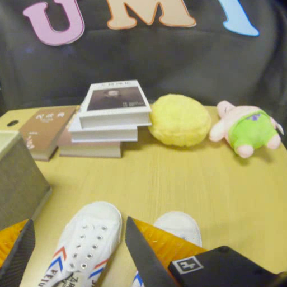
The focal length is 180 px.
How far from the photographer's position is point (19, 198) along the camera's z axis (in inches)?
8.98

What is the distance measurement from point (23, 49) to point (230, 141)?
933 millimetres

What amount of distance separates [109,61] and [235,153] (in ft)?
1.942

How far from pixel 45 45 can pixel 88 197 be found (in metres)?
0.765

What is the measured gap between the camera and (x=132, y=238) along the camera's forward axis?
0.123 m

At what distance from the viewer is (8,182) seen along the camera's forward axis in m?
0.205

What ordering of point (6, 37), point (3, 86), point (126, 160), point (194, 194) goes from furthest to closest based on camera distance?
point (3, 86) > point (6, 37) > point (126, 160) > point (194, 194)

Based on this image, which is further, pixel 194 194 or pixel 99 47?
pixel 99 47

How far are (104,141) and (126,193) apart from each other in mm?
150

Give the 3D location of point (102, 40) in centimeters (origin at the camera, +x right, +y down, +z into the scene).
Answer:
(-12.5, -47.5, 61.8)

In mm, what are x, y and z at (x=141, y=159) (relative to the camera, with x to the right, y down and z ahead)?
(-3, 40, 401)

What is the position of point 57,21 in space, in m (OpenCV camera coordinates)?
(-0.298, -0.617, 0.560)

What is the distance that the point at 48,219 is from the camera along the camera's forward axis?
26.0cm

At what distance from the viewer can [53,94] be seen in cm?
78.0

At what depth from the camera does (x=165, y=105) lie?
43.0 centimetres

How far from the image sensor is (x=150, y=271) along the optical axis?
0.082m

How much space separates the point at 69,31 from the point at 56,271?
0.871 metres

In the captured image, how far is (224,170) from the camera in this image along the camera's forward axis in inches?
14.32

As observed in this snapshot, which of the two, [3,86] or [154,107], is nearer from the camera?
[154,107]

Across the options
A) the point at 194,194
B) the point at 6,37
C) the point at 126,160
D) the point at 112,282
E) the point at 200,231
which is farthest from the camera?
the point at 6,37

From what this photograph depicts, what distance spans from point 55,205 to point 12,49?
88.5cm

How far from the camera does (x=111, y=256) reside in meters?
0.214
